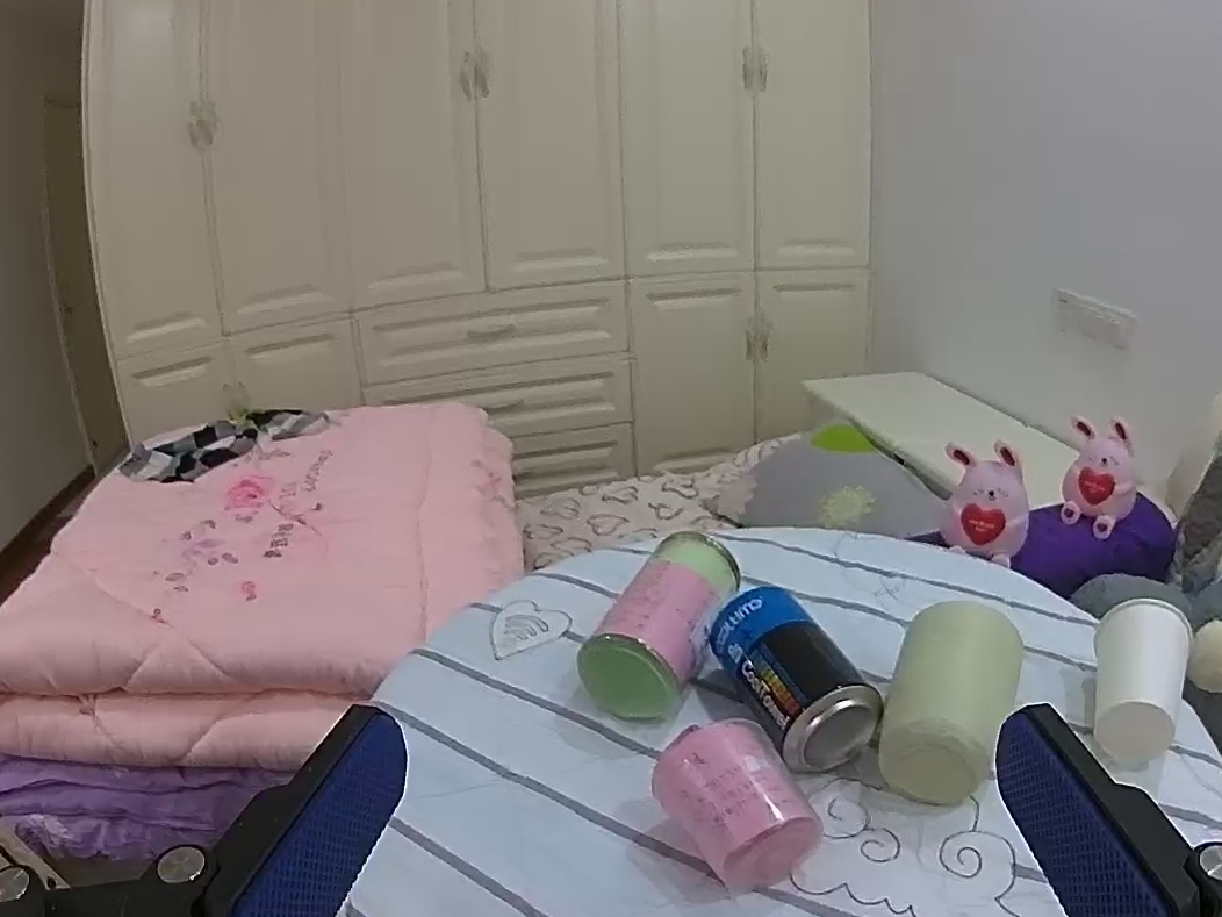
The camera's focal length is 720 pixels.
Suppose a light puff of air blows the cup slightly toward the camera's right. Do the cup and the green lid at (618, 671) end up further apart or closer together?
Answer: further apart
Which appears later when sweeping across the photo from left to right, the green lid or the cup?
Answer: the cup
